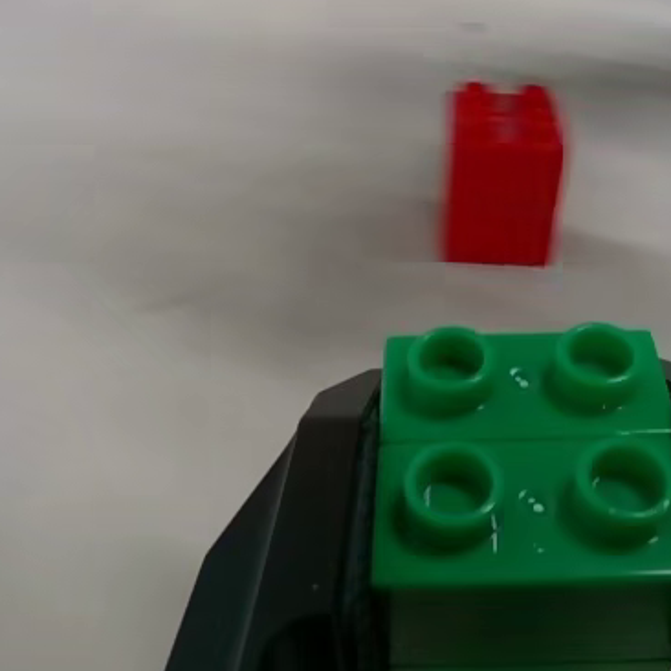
### will need to grip the red cube at (503, 171), how wide is it
0.030 meters.

### Give an estimate of the overall length of the red cube at (503, 171).
0.048 meters.

### The green cube at (536, 499) or the red cube at (503, 171), which one's closer?
The green cube.

